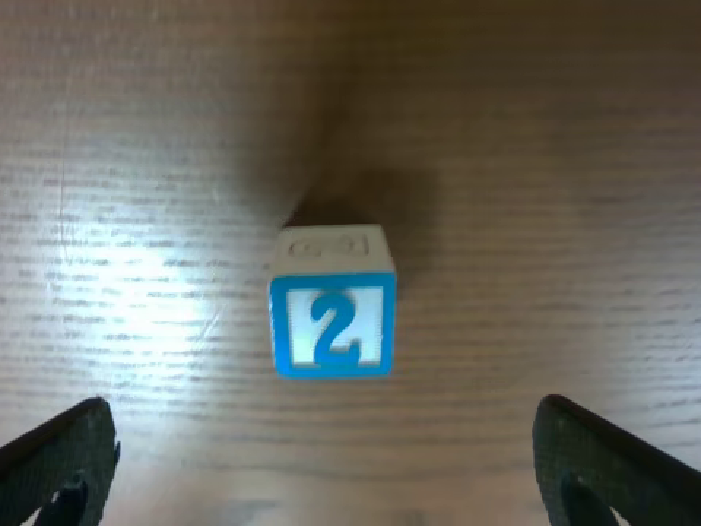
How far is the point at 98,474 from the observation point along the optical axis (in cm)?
8.8

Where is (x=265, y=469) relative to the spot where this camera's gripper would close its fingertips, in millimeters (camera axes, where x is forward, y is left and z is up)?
(80, 25, -43)

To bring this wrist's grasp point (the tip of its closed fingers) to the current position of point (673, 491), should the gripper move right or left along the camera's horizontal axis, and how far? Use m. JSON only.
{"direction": "right", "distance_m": 0.047}

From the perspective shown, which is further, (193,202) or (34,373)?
(34,373)

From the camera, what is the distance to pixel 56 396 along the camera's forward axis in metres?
0.156

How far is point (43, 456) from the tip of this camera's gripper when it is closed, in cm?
4.8

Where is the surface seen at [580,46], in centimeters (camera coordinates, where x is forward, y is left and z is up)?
(12.0, -5.6, 5.3)

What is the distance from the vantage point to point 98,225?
13.1cm

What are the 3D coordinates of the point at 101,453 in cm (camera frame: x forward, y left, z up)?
(8.9, 4.9, -3.7)

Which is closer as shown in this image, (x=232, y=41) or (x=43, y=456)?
(x=43, y=456)

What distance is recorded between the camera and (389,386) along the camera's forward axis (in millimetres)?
161

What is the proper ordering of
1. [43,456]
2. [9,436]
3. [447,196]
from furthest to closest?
[9,436], [447,196], [43,456]

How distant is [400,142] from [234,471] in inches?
5.21

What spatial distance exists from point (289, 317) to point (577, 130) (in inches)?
3.53

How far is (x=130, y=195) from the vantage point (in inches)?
5.04

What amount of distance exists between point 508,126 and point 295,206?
0.198 feet

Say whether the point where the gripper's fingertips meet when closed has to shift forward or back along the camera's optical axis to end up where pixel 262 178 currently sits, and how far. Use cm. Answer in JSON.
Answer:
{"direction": "forward", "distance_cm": 3.4}

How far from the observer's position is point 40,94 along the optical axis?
115 millimetres

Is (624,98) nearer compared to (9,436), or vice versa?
(624,98)

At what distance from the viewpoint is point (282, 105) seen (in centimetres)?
12.1

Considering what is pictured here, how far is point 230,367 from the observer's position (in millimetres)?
154

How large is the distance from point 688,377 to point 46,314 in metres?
0.211

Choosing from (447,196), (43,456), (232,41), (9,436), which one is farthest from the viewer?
(9,436)

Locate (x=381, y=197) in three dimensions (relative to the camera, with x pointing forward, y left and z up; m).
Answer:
(0.133, -0.008, 0.018)

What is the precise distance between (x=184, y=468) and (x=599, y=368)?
150mm

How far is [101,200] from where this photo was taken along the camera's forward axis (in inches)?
5.04

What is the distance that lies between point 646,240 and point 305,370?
0.105 m
